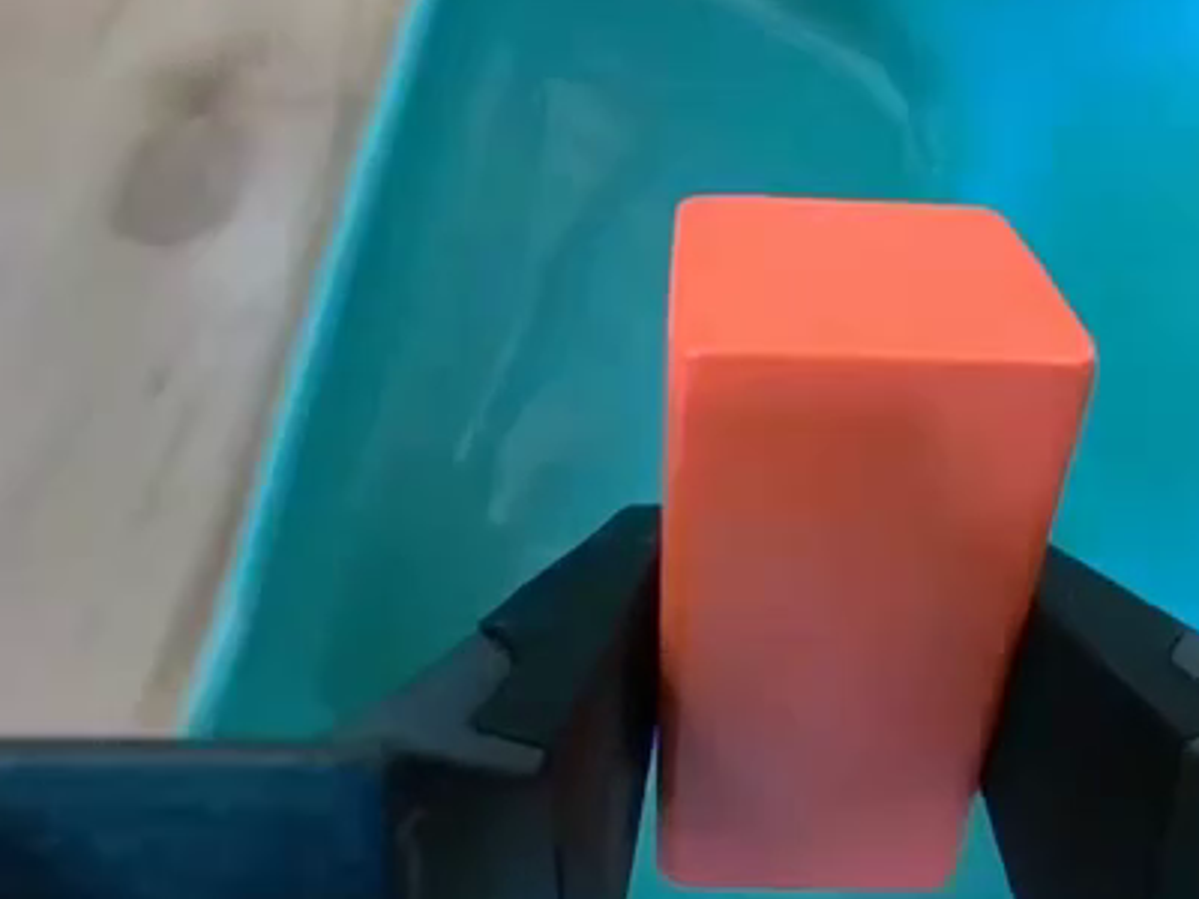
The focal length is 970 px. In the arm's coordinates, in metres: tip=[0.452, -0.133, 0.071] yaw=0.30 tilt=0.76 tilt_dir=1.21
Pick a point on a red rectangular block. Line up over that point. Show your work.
Red rectangular block: pixel (864, 534)
Where the gripper would land: (557, 576)
Error right in the image ≈ -0.017 m, after correcting for the viewing angle (in raw pixels, the point is right of the landing spot)
Error up in the image ≈ -0.001 m
Image right, in the arm's axes = (cos(yaw), sin(yaw)) = (cos(0.30), sin(0.30)) = (0.955, 0.296)
Image up, in the arm's axes = (-sin(yaw), cos(yaw)) = (-0.296, 0.955)
Move = error right × image right + error up × image up = -0.017 × (0.955, 0.296) + (-0.001) × (-0.296, 0.955) = (-0.016, -0.006) m
Goal = tip + move = (0.452, -0.133) + (-0.016, -0.006) = (0.436, -0.139) m
Length of the move = √((-0.016)² + (-0.006)²) = 0.017 m
Lined up already (within 0.02 m)? 0.017 < 0.02, so yes
